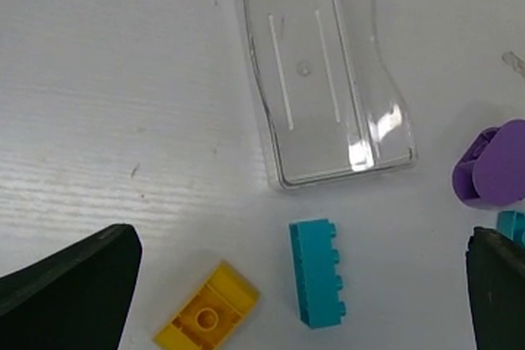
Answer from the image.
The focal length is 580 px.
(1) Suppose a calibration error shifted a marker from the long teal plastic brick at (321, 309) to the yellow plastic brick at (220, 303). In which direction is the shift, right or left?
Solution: Left
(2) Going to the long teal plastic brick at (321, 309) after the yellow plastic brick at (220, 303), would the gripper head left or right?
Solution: Right
